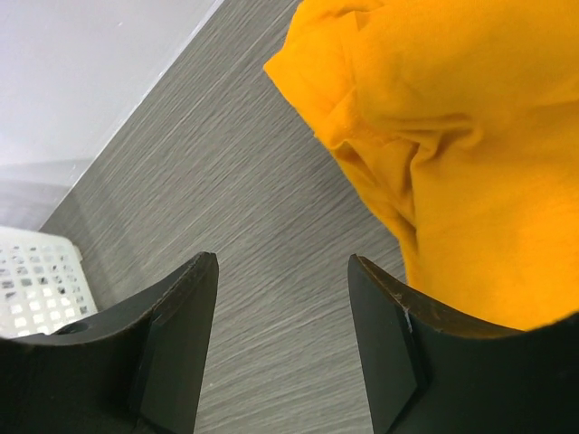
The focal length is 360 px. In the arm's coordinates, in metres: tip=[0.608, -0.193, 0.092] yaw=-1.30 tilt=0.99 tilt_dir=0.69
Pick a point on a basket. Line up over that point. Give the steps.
Basket: pixel (45, 293)
Spot straight below the gripper: (343, 249)
Offset right in the image ≈ -0.246 m
Offset up in the image ≈ -0.045 m
Image right, in the arm's axes = (cos(yaw), sin(yaw)) = (cos(-1.30), sin(-1.30)) = (0.267, -0.964)
Image up, in the arm's axes = (-sin(yaw), cos(yaw)) = (0.964, 0.267)
Move = offset right × image right + offset up × image up = -0.246 × (0.267, -0.964) + (-0.045) × (0.964, 0.267) = (-0.109, 0.225) m
New position = tip + move = (0.608, -0.193) + (-0.109, 0.225) = (0.499, 0.032) m
Distance to move = √((-0.109)² + 0.225²) = 0.250 m
Already lined up (within 0.02 m)? 0.250 ≥ 0.02, so no
